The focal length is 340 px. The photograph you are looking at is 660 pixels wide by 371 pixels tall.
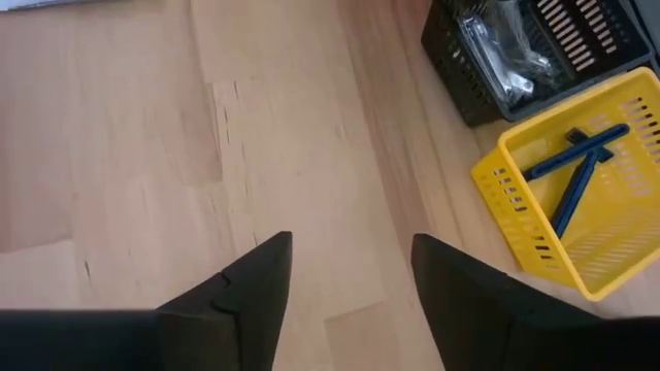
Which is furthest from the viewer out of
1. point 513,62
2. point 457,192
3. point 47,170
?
point 513,62

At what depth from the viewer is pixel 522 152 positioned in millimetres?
271

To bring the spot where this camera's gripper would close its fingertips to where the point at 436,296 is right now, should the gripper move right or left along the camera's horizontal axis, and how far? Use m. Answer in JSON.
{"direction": "right", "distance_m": 0.019}

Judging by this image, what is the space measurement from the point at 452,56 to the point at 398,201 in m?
0.114

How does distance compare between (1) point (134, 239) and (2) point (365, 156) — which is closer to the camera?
(1) point (134, 239)

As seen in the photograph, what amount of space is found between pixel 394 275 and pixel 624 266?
143mm

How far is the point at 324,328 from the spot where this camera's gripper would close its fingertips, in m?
0.131

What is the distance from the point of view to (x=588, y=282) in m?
0.208

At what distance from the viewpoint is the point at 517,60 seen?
0.280 m

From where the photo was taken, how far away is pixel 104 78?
0.739 feet

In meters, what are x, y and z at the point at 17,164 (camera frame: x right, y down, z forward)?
(-0.190, -0.014, 0.204)

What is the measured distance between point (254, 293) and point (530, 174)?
10.24 inches

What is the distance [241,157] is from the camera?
0.760 feet

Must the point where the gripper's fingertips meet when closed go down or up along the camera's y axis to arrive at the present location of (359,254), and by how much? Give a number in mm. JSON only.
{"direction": "down", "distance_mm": 27}

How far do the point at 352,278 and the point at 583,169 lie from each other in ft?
0.668

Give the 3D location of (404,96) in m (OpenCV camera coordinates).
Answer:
(0.062, -0.073, 0.267)

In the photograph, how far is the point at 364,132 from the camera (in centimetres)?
25.4

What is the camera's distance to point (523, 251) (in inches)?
9.39

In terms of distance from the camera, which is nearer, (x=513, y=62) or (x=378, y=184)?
(x=378, y=184)

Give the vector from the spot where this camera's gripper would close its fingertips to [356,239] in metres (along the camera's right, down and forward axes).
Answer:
(0.010, 0.018, 0.125)

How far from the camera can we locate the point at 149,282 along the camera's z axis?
20.4 cm

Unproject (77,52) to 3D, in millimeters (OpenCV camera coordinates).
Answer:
(-169, -92, 226)

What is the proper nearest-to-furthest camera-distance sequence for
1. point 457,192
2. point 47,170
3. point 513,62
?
point 47,170, point 457,192, point 513,62

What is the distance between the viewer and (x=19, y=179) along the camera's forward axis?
202mm

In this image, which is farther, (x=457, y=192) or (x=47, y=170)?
(x=457, y=192)

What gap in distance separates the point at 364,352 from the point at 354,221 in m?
0.087

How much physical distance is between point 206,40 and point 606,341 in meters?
0.270
